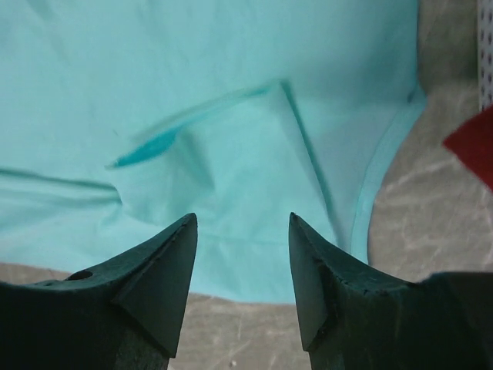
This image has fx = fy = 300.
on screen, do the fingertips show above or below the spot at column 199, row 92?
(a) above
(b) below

b

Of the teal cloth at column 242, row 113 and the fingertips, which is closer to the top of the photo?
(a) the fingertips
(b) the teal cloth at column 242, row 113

b

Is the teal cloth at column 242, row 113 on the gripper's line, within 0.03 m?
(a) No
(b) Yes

b

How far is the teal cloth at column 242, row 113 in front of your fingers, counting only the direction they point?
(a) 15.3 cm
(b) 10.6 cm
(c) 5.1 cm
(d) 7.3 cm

b

